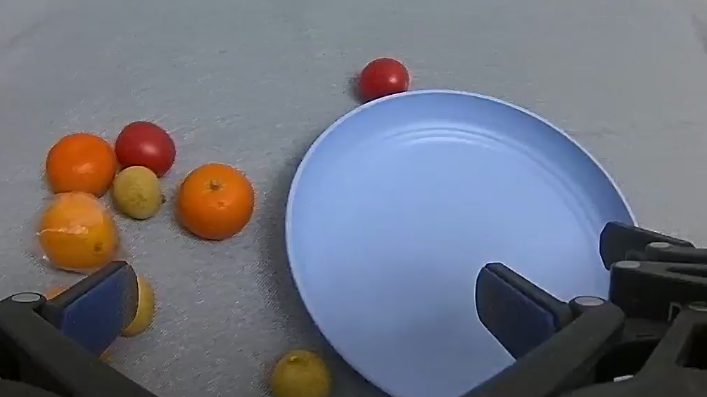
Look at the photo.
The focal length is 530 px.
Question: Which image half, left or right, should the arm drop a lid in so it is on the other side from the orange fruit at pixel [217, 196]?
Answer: right

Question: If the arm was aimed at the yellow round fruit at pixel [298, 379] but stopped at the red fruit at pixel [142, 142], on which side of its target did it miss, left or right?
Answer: left

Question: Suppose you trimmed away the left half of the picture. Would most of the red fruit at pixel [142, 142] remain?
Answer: no

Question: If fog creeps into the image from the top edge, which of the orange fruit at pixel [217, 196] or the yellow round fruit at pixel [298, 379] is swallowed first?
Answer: the orange fruit

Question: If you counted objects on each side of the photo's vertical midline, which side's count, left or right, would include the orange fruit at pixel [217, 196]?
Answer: left

